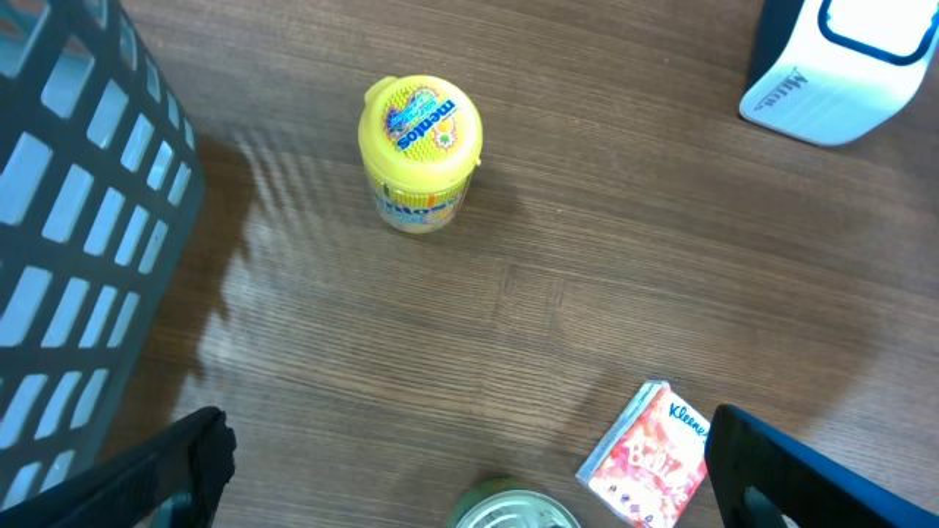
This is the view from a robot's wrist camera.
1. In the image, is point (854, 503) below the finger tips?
yes
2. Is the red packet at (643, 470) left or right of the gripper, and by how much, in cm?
9.4 right
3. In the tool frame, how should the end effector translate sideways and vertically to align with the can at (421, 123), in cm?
2.1 left, 3.6 up
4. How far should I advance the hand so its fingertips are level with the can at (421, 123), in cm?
14.6
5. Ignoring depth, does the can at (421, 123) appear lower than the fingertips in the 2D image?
no
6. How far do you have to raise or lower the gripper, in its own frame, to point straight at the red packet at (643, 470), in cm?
13.8 down
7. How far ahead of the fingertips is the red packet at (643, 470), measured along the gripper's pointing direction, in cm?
10.9
